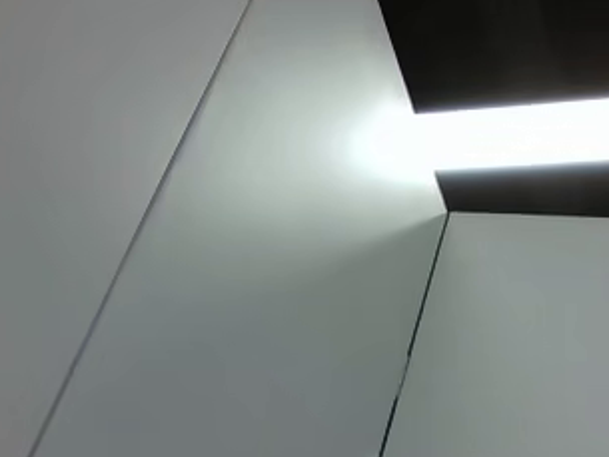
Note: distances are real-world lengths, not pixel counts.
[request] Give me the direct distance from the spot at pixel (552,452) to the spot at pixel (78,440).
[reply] 18.2 in
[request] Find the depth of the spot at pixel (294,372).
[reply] 33.7 in or so.
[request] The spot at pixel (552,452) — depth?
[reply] The depth is 37.4 in.
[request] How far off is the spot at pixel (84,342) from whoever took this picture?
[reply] Around 24.2 in.
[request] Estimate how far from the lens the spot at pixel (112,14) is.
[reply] The spot at pixel (112,14) sits about 25.6 in away.
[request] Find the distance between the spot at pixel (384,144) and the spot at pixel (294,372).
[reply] Close to 10.4 in.
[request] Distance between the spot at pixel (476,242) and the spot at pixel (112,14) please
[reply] 22.8 in or so.
